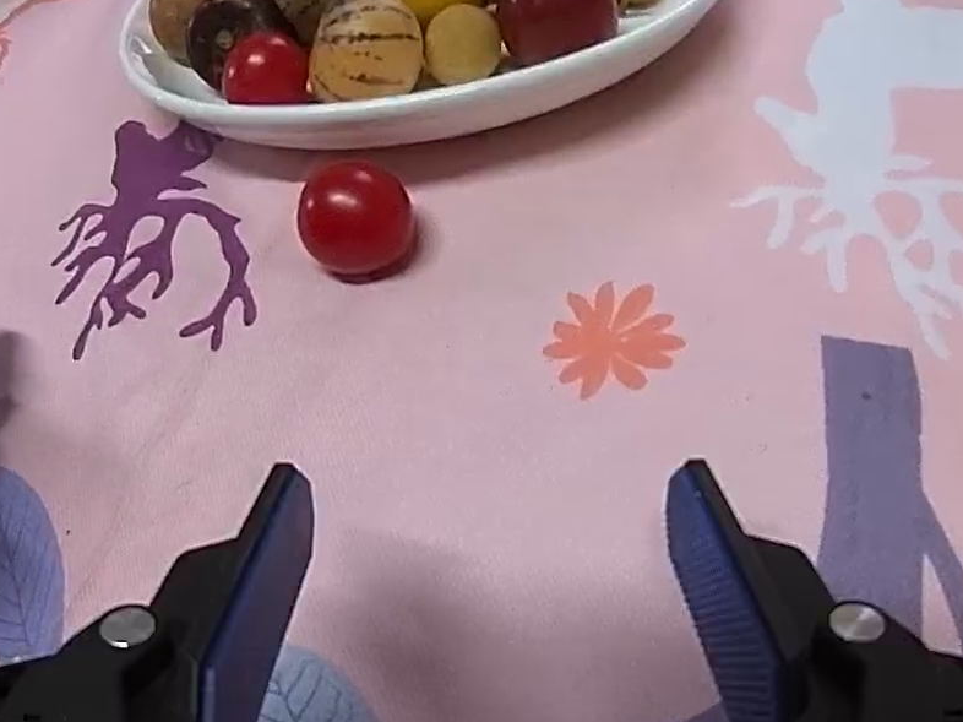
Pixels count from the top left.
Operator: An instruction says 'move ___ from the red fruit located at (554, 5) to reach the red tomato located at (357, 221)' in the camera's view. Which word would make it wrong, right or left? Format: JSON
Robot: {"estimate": "right"}
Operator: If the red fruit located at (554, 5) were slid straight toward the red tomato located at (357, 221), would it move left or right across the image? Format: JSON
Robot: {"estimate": "left"}
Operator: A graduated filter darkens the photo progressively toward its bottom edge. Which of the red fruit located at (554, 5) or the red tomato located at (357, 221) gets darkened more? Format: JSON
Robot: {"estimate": "the red tomato"}
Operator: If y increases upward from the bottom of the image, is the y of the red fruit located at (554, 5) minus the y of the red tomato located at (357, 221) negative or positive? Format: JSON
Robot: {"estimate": "positive"}
